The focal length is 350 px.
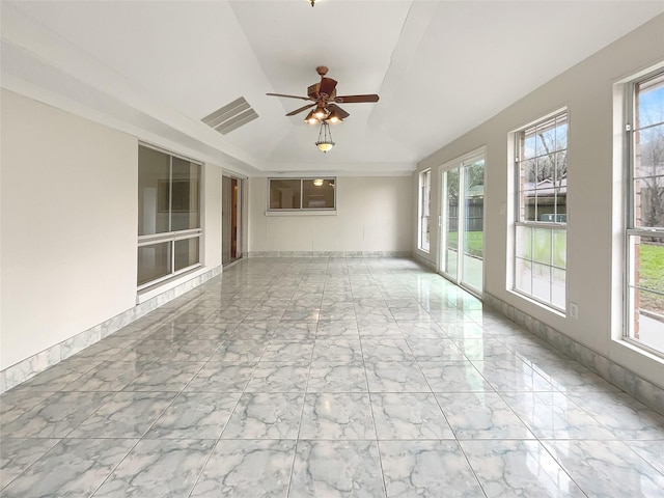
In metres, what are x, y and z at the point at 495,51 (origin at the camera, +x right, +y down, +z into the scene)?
(1.45, -1.75, 3.08)

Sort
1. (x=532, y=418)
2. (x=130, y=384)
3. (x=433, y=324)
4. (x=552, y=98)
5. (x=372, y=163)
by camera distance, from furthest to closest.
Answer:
(x=372, y=163)
(x=433, y=324)
(x=552, y=98)
(x=130, y=384)
(x=532, y=418)

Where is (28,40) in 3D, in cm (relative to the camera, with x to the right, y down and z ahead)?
(-192, -132, 220)

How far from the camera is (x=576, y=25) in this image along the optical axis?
7.94 feet

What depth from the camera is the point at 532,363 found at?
284 centimetres

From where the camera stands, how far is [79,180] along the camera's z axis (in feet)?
10.3

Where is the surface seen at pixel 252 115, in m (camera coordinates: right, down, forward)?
(-1.25, -2.10, 5.48)

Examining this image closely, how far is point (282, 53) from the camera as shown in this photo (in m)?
4.02

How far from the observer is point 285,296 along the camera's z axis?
17.1ft

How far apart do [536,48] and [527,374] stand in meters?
2.59

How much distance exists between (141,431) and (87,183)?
2.42 meters

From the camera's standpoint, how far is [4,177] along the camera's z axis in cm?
241

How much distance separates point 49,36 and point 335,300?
3929 mm

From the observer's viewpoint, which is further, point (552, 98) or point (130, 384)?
point (552, 98)

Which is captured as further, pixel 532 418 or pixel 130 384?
pixel 130 384

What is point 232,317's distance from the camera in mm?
4129

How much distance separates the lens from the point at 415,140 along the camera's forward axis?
6.71 meters

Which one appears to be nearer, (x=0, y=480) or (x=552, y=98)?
(x=0, y=480)

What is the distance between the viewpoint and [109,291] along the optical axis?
363 centimetres

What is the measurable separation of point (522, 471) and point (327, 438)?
956 mm

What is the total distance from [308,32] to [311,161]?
4896 millimetres

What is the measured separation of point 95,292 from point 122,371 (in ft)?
3.67

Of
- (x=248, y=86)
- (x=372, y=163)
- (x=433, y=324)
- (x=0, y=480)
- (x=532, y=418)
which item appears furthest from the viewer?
(x=372, y=163)
